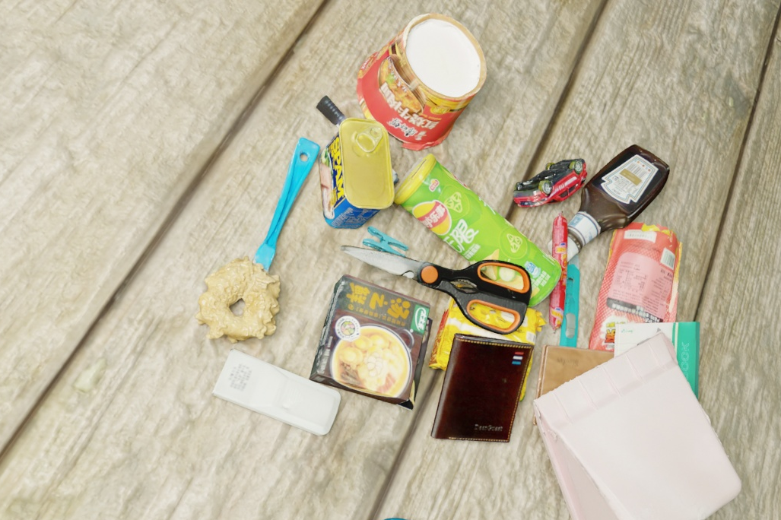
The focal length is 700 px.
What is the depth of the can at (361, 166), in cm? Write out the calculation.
Edge pixels: (351, 117), (360, 226)
Actual span ≈ 12.1 cm
Apparent span = √((360 − 351)² + (226 − 117)²) = 109 px
Depth = focal length × actual span / apparent span = 700 × 12.1 / 109 = 77.7 cm
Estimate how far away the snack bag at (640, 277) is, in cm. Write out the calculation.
Edge pixels: (636, 222), (612, 350)
Actual span ≈ 17.4 cm
Apparent span = √((636 − 612)² + (350 − 222)²) = 130 px
Depth = focal length × actual span / apparent span = 700 × 17.4 / 130 = 93.7 cm
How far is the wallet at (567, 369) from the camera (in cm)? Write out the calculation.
Edge pixels: (536, 394), (613, 353)
Actual span ≈ 10.8 cm
Apparent span = √((613 − 536)² + (394 − 353)²) = 87 px
Depth = focal length × actual span / apparent span = 700 × 10.8 / 87 = 86.9 cm
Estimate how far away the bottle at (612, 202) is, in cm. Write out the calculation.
Edge pixels: (567, 258), (668, 165)
Actual span ≈ 18.2 cm
Apparent span = √((668 − 567)² + (258 − 165)²) = 137 px
Depth = focal length × actual span / apparent span = 700 × 18.2 / 137 = 93.0 cm
